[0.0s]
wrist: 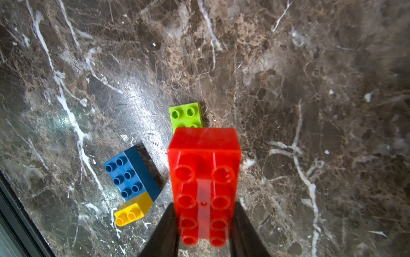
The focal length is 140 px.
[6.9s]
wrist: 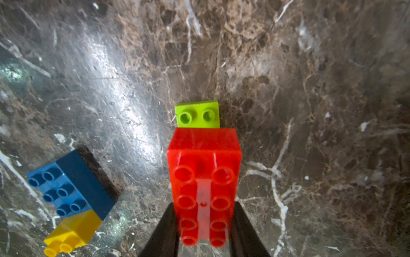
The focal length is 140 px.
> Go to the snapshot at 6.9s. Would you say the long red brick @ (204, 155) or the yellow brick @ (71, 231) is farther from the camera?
the yellow brick
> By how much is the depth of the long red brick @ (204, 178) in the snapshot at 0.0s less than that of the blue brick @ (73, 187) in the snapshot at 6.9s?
53 millimeters
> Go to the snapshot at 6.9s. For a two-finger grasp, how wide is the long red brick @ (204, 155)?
about 32 millimeters
